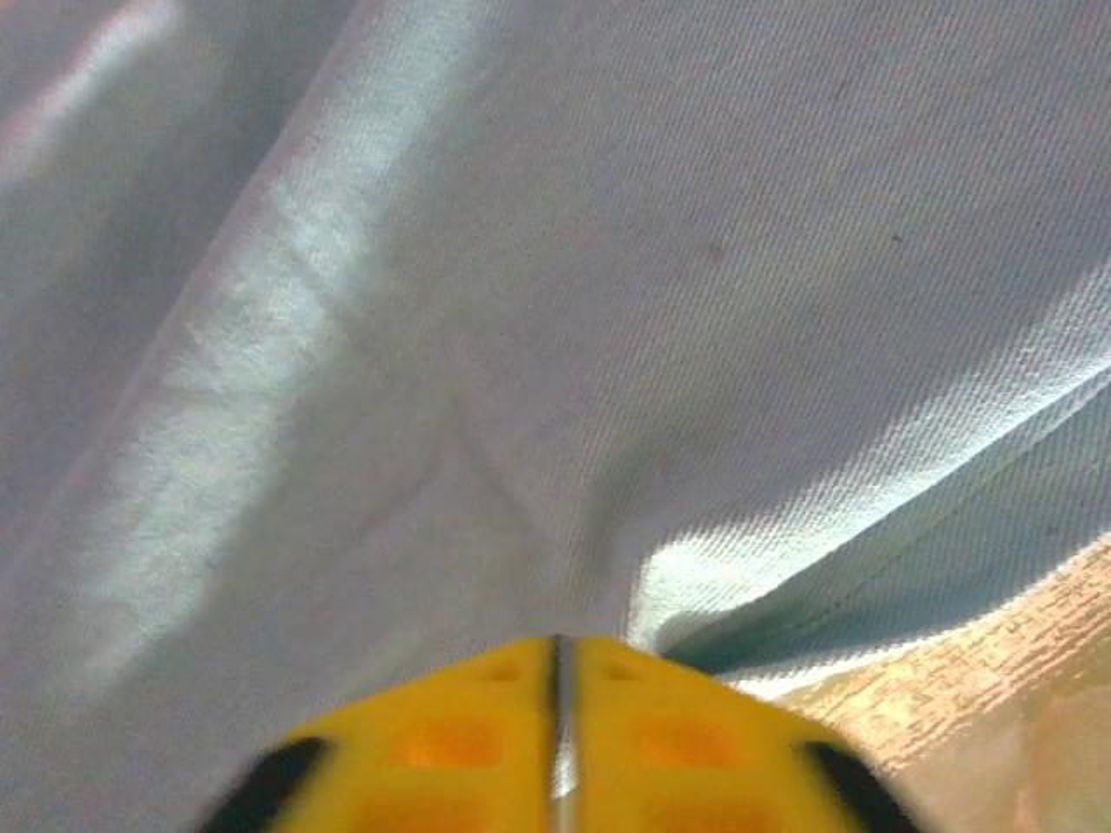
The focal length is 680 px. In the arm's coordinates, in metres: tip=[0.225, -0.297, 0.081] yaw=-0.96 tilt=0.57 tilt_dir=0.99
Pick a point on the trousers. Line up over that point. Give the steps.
Trousers: at (523, 313)
Spot straight below the gripper: (626, 554)
Error right in the picture ≈ -0.025 m
Error up in the picture ≈ 0.055 m
Picture right, in the arm's axes = (cos(yaw), sin(yaw)) = (cos(-0.96), sin(-0.96)) = (0.574, -0.819)
Picture up, in the arm's axes = (-sin(yaw), cos(yaw)) = (0.819, 0.574)
Move = error right × picture right + error up × picture up = -0.025 × (0.574, -0.819) + 0.055 × (0.819, 0.574) = (0.031, 0.052) m
New position = tip + move = (0.225, -0.297) + (0.031, 0.052) = (0.256, -0.245) m
Distance to move = √(0.031² + 0.052²) = 0.061 m
Lined up already (within 0.02 m)? 0.061 ≥ 0.02, so no
